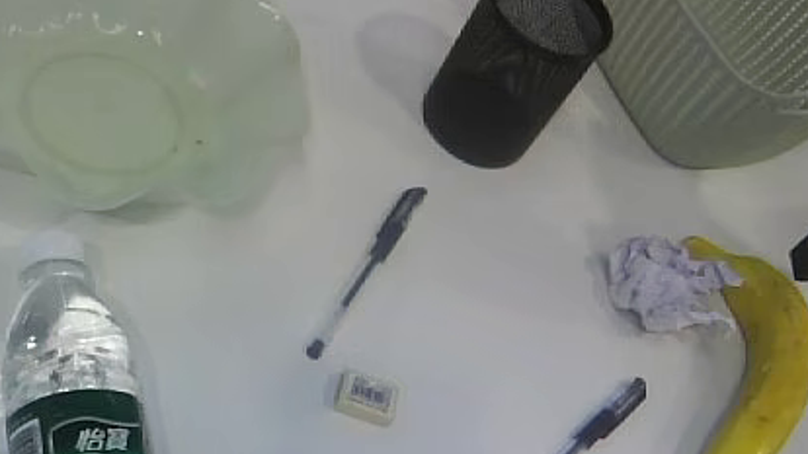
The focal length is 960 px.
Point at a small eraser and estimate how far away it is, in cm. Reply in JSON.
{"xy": [365, 398], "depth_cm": 51.0}
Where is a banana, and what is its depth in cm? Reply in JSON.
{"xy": [773, 314], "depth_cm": 60.3}
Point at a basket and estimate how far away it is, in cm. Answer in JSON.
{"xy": [717, 76], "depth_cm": 63.0}
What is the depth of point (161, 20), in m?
0.585
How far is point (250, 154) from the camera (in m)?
0.538
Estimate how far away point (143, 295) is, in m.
0.512
